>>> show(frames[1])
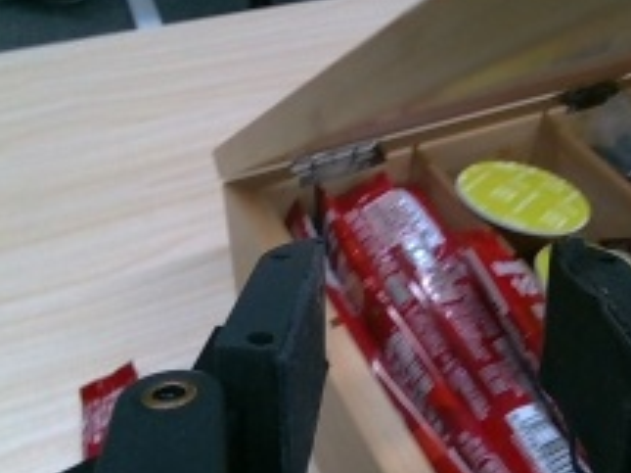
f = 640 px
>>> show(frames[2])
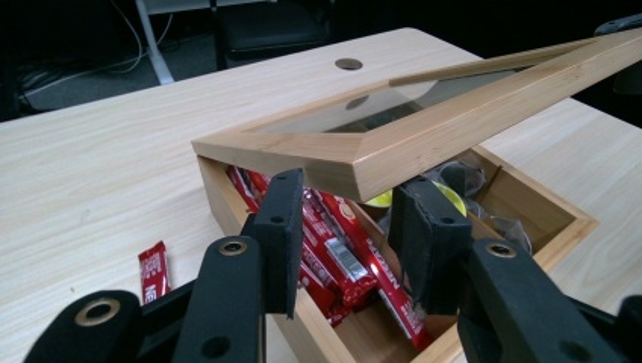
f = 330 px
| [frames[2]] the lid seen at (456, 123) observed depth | 10 centimetres |
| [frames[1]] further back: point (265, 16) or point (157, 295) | Point (265, 16) |
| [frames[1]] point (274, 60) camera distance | 46 centimetres |
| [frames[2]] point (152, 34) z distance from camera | 182 centimetres |
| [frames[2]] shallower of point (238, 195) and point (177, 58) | Point (238, 195) |
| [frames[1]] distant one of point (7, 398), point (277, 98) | Point (277, 98) |
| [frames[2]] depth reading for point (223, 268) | 6 centimetres |
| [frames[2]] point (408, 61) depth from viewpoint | 61 centimetres |
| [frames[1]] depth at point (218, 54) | 47 centimetres |
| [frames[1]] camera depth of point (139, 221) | 34 centimetres |
